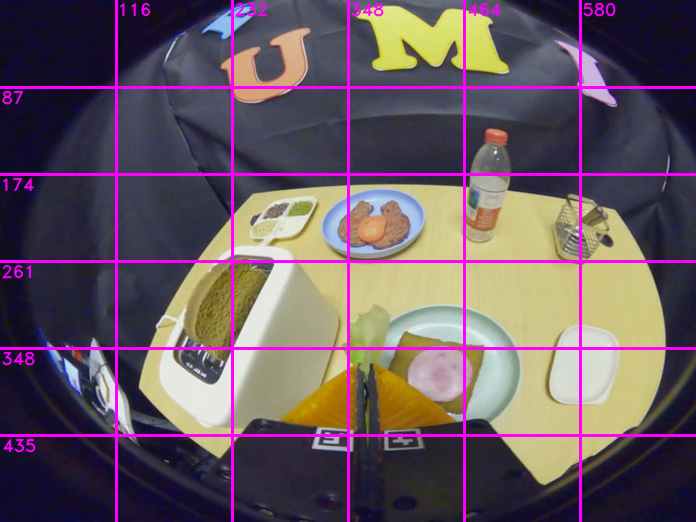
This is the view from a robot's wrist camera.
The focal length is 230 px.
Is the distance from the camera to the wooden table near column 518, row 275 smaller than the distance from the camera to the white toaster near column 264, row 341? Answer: No.
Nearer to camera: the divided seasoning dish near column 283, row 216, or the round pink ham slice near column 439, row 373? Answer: The round pink ham slice.
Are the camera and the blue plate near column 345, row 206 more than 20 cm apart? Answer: Yes.
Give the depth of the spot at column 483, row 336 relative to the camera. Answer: 25.0 cm.
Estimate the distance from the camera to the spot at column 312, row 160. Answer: 66.9 cm.
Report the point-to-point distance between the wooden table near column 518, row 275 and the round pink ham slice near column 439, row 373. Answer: 23.5 cm.
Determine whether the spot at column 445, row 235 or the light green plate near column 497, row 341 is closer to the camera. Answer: The light green plate near column 497, row 341.
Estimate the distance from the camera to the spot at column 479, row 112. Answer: 40.8 cm.
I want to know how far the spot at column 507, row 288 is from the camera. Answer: 30.1 cm.
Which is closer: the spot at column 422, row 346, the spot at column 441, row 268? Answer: The spot at column 422, row 346.
